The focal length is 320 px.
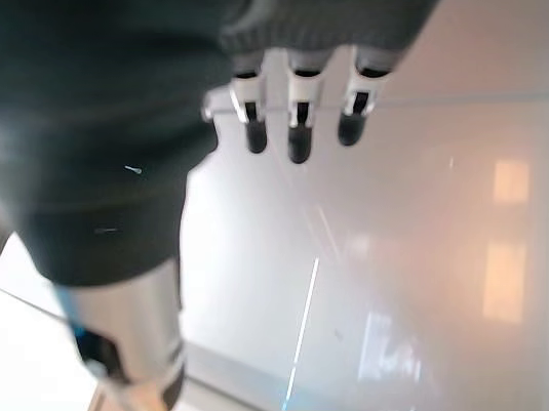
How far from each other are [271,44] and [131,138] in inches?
1.52

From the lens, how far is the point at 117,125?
1.92 inches

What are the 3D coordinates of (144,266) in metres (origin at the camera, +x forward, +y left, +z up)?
(0.063, 0.026, -0.012)

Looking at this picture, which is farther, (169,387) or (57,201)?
(169,387)

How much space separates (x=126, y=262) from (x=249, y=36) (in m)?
0.051

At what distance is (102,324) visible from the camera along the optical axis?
2.50 inches

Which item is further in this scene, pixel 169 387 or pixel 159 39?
pixel 169 387

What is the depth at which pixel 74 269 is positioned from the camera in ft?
0.191

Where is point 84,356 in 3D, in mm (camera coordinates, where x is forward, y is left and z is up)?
(67, 42, -33)

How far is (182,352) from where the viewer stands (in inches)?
3.25

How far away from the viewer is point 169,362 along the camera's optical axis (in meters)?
0.076

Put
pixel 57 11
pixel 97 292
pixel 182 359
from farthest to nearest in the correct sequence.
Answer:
pixel 182 359, pixel 97 292, pixel 57 11

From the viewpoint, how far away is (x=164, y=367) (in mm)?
76

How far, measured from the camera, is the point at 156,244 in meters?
0.062

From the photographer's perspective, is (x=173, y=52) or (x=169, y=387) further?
(x=169, y=387)

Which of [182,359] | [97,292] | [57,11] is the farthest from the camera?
[182,359]

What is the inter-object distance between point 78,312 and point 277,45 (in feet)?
0.228

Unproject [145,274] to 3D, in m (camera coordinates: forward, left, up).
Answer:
(0.063, 0.026, -0.014)

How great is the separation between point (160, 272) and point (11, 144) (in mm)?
34

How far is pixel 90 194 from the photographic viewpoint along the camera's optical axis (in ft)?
0.168

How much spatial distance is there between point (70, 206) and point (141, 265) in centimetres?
1.7

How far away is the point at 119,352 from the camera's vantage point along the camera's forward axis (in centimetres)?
6.7
